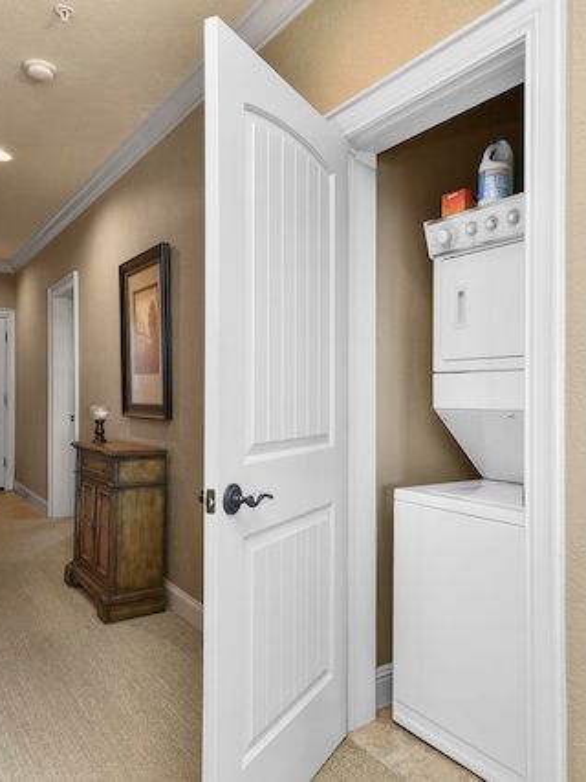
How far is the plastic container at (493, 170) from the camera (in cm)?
197.6
